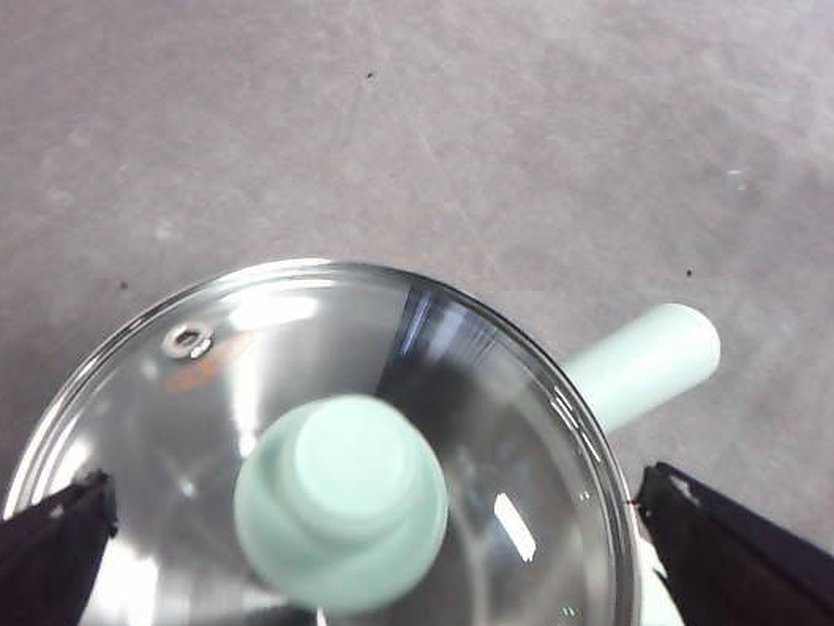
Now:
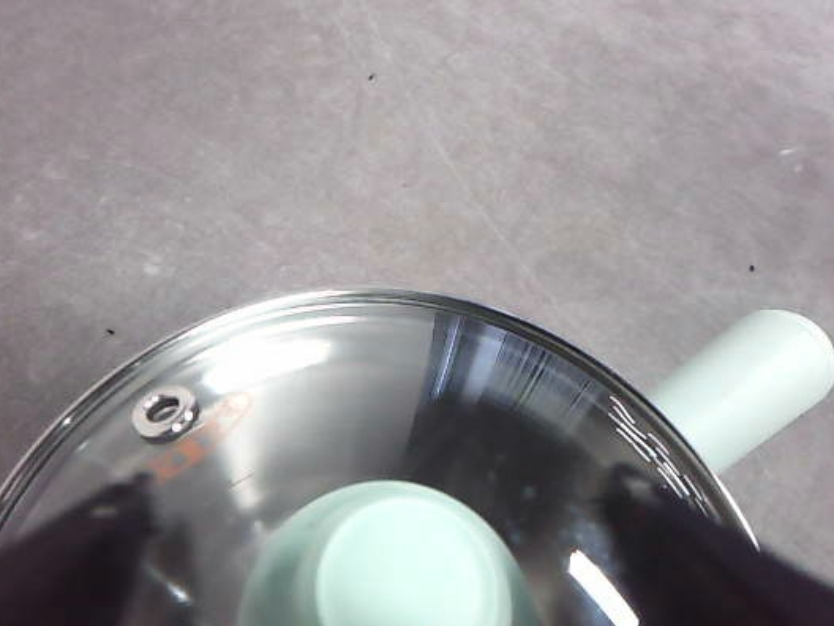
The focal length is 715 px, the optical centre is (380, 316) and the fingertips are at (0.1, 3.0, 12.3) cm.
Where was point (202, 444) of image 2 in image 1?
[214, 367]
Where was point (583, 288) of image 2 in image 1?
[539, 279]
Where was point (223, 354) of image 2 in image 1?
[235, 301]
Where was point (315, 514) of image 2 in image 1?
[296, 413]
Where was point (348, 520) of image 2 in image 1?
[322, 412]
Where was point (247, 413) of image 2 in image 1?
[249, 347]
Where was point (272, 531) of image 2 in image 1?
[262, 434]
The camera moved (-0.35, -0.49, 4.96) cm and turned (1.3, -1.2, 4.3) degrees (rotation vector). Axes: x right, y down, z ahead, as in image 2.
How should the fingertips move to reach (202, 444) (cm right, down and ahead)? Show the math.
Same point in image 1: (214, 367)
Lens distortion: small
Without the rotation = (214, 367) rotated by (-1.3, 1.2, -4.3) degrees = (234, 395)
Parallax in y = 395 − 444 = -49 px
Pixels from centre = 395 − 316 = 79 px
Depth = (focal length × move down − pixels from centre × move ahead) / parallax = (715 × (-0.49) − 79 × 4.96) / (-49) = (-350.35 − 391.84) / (-49) = -742.19 / (-49) = 15.1 cm
Right of the camera = (x − centre x) × depth / focal length = (202 − 380) × 15.1 / 715 = -3.8 cm
Down from the camera = (y − centre y) × depth / focal length = (444 − 316) × 15.1 / 715 = 2.7 cm
From the fingertips = (right, down, depth) − fingertips = (-3.8, 2.7, 15.1) − (0.1, 3.0, 12.3) = (-3.9, -0.3, 2.8) cm
Between the fingers? no
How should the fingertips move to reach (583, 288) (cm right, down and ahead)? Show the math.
Same point in image 1: (539, 279)
Lens distortion: small
Without the rotation = (539, 279) rotated by (-1.3, 1.2, -4.3) degrees = (552, 283)
Parallax in x = 552 − 583 = -31 px
Pixels from centre = 552 − 380 = 172 px
Depth = (focal length × move right − pixels from centre × move ahead) / parallax = (715 × (-0.35) − 172 × 4.96) / (-31) = (-250.25 − 853.12) / (-31) = -1103.37 / (-31) = 35.6 cm
Right of the camera = (x − centre x) × depth / focal length = (583 − 380) × 35.6 / 715 = 10.1 cm
Down from the camera = (y − centre y) × depth / focal length = (288 − 316) × 35.6 / 715 = -1.4 cm
From the fingertips = (right, down, depth) − fingertips = (10.1, -1.4, 35.6) − (0.1, 3.0, 12.3) = (10.0, -4.4, 23.3) cm
Between the fingers? no
